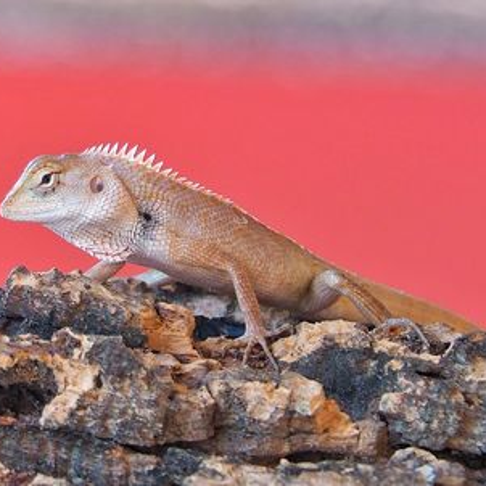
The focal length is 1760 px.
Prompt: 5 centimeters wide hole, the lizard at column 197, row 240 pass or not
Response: Yes.

